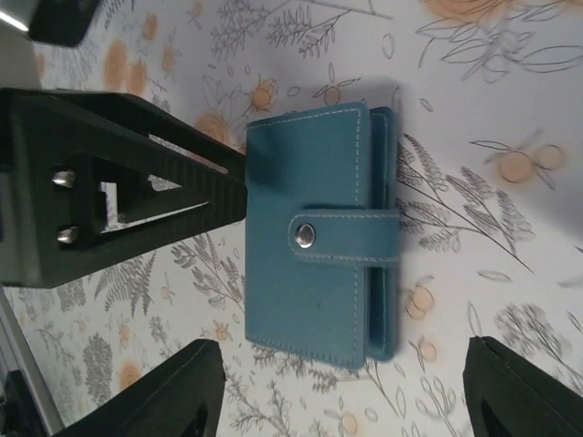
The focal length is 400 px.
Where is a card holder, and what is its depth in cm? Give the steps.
Pixel: (323, 214)
Endpoints: (321, 360), (323, 108)
Span in the image = √((323 − 321)² + (360 − 108)²) = 252 px
Actual span ≈ 10.3 cm
Depth = focal length × actual span / span in the image = 400 × 10.3 / 252 = 16.3 cm
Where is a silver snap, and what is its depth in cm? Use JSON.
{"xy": [304, 236], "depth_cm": 16.4}
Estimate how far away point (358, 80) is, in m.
0.177
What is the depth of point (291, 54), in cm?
20.2
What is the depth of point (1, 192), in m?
0.135
